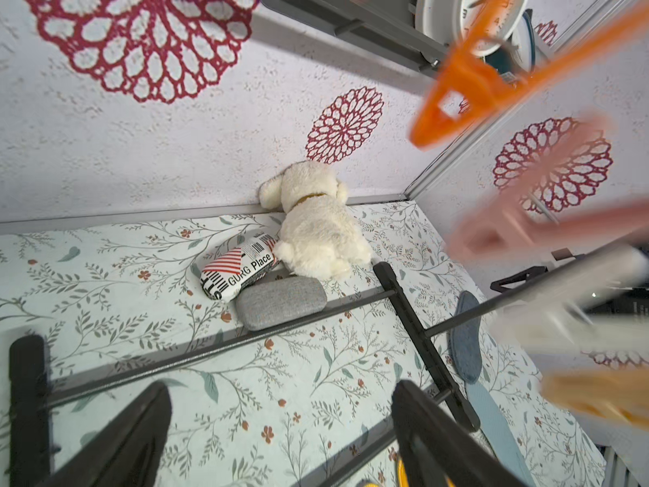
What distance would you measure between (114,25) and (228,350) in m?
0.36

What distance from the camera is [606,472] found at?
2.241ft

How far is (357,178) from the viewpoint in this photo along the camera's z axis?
2.508 ft

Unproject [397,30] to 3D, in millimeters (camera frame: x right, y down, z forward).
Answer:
(69, -195, 275)

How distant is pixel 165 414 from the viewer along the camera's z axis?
7.6 cm

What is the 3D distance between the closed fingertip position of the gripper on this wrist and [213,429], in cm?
28.3

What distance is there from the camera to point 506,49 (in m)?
0.40

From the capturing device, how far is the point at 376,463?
1.279ft

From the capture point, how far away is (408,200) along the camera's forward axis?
3.129 feet

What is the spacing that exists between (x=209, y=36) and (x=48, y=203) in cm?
30.2

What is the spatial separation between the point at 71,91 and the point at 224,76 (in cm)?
16.9

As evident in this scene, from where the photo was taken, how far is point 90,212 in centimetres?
36.9

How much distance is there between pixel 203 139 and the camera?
39.3 cm

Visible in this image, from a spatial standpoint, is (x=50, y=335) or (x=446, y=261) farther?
(x=446, y=261)

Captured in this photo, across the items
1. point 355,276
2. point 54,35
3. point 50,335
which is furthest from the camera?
point 355,276

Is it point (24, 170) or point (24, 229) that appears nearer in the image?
point (24, 170)

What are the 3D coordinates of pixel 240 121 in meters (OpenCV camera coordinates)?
(-0.133, -0.178, 0.408)

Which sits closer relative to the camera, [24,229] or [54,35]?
[54,35]

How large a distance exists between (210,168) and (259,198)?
0.15 meters

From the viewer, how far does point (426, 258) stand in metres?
0.80

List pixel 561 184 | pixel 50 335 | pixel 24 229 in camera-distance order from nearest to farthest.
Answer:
pixel 50 335, pixel 24 229, pixel 561 184

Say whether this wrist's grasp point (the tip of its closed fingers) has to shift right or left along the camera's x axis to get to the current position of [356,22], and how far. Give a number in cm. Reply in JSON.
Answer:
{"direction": "right", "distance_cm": 4.0}

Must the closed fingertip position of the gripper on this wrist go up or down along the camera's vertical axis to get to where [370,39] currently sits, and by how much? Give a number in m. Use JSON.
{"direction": "up", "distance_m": 0.243}

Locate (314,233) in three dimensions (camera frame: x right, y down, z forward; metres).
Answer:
(-0.021, -0.015, 0.443)

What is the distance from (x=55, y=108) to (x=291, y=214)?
333 mm

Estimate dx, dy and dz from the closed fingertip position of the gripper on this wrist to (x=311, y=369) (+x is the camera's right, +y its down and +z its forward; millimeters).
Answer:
(-10, 126, 311)

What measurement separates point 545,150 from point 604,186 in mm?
136
